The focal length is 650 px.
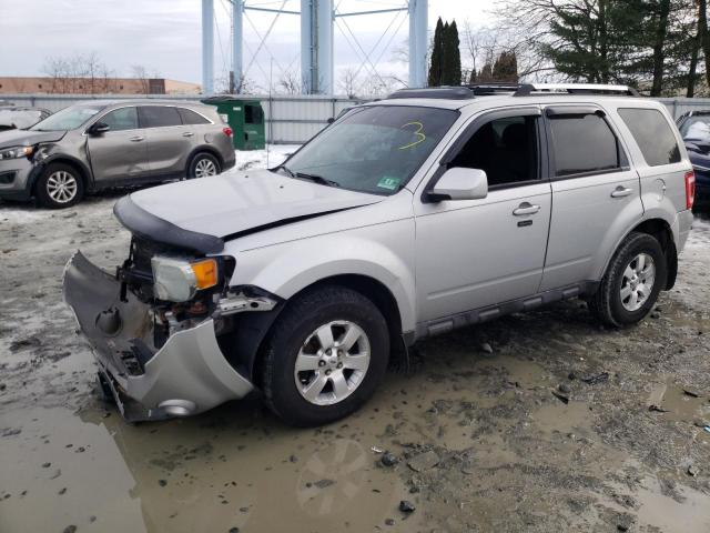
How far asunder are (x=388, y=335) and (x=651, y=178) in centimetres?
265

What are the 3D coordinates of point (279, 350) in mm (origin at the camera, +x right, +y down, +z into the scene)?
(-386, 426, 3297)

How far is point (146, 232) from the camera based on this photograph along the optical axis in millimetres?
3355

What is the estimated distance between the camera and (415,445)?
3498 mm

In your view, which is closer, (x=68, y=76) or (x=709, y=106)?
(x=709, y=106)

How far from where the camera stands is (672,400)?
13.4 feet

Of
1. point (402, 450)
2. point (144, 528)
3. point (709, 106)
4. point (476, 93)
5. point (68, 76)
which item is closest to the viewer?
point (144, 528)

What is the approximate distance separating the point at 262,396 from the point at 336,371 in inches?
16.8

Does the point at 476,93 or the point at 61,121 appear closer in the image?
the point at 476,93

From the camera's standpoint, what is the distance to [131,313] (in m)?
3.85

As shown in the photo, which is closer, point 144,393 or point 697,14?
point 144,393

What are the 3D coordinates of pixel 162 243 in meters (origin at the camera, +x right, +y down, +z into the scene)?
(-0.97, -0.11, 3.27)

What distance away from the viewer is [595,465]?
3.34 meters

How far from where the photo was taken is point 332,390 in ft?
11.9

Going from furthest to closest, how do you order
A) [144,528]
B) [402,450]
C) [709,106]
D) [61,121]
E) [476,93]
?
[709,106]
[61,121]
[476,93]
[402,450]
[144,528]

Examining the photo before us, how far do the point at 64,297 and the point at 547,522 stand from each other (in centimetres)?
300

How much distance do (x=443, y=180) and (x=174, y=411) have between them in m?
1.92

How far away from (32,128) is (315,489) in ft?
32.6

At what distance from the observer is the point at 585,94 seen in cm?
492

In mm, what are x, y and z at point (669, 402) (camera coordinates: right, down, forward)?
(1970, 851, 4062)

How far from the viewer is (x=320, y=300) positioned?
3.41m

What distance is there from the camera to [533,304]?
4.53 meters

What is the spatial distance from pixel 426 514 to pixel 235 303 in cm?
132
